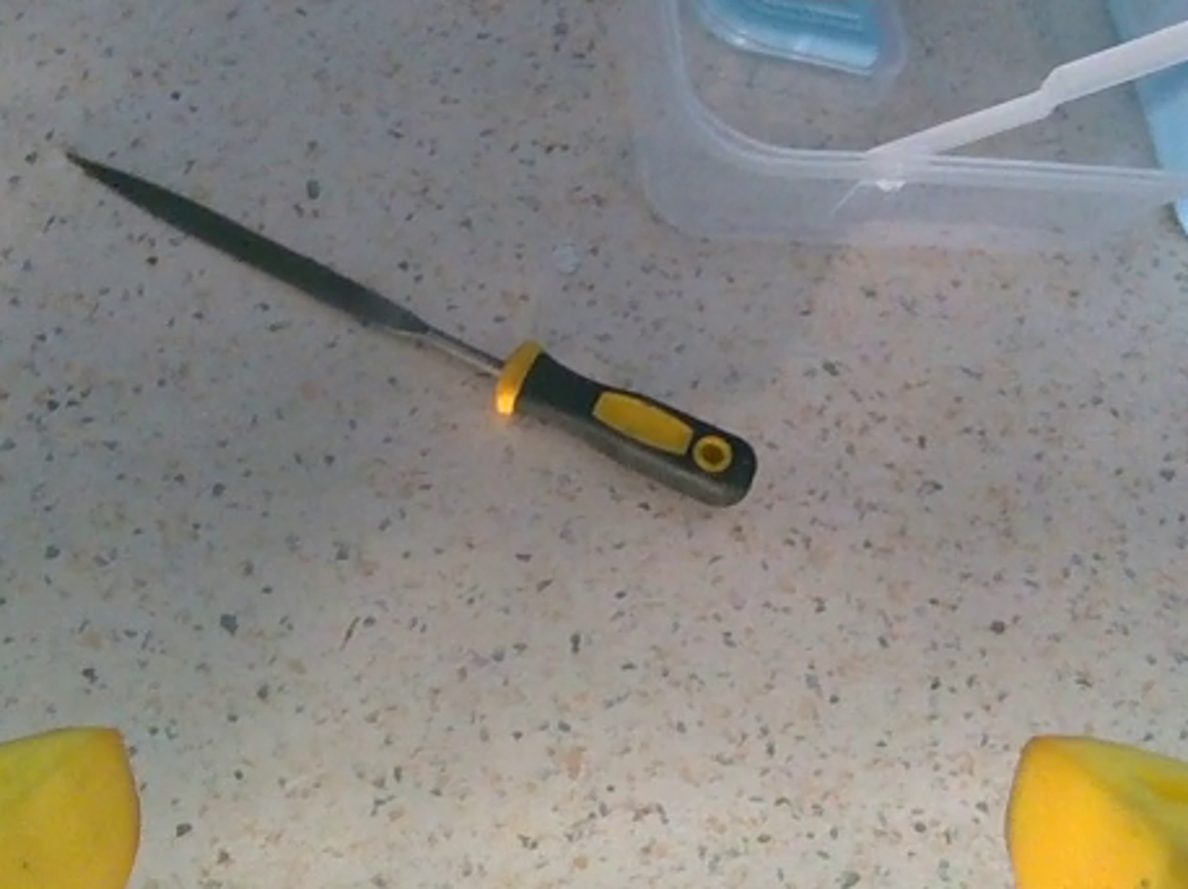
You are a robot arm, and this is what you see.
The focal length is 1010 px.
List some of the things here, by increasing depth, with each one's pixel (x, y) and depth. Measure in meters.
black yellow hand file: [683, 452]; 0.222 m
orange black tool handle: [688, 454]; 0.222 m

